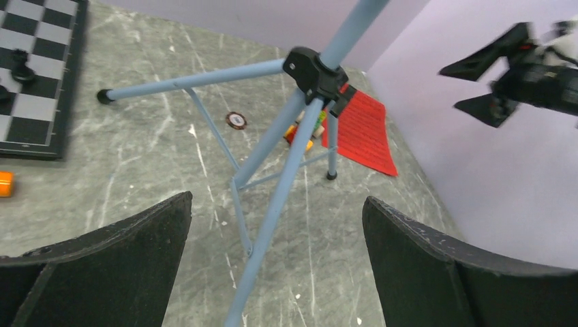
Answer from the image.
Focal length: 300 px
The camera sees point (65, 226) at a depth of 312 millimetres.
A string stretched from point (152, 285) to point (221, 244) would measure 292 millimetres.
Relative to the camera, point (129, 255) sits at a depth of 91 millimetres.
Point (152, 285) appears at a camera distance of 107 millimetres.
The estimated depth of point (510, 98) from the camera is 449 millimetres.
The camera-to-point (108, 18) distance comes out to 511 millimetres.
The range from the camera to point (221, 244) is 390 millimetres.
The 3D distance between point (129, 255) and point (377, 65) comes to 974 millimetres.
